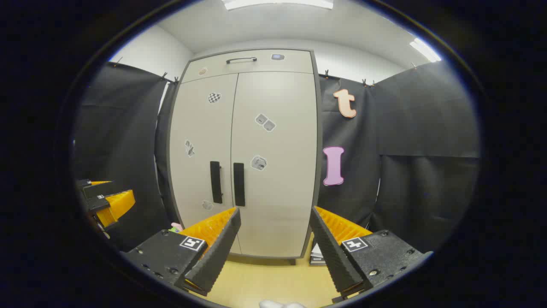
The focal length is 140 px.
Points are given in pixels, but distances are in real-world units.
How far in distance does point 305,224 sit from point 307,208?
0.08 meters

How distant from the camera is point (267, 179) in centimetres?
40.9

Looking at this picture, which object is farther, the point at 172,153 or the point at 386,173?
the point at 386,173

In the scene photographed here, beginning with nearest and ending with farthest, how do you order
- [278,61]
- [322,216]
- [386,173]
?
[322,216]
[278,61]
[386,173]

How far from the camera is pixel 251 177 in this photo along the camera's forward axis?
1.346ft

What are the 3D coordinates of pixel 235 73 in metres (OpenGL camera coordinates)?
(-0.142, 0.342, -0.389)

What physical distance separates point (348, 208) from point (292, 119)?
89.3cm

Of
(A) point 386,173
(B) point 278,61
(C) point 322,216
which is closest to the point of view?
(C) point 322,216

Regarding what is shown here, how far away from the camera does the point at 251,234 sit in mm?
428

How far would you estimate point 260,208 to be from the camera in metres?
0.42

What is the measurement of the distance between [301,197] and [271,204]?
10.0cm

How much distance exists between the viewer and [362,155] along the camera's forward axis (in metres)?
0.85

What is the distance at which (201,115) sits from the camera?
40.2 centimetres

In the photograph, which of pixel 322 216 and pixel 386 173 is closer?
pixel 322 216

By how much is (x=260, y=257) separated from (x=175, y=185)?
493mm

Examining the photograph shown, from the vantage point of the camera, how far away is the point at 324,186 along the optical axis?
0.86m

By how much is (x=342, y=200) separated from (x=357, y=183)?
0.596 ft

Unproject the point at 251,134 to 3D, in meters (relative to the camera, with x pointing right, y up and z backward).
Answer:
(-0.068, 0.079, -0.400)

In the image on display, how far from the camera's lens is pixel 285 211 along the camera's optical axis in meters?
0.41

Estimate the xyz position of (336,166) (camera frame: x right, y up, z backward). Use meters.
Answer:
(0.415, -0.070, -0.842)

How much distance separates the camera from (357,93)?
0.83 metres

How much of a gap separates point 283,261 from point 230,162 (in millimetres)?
566
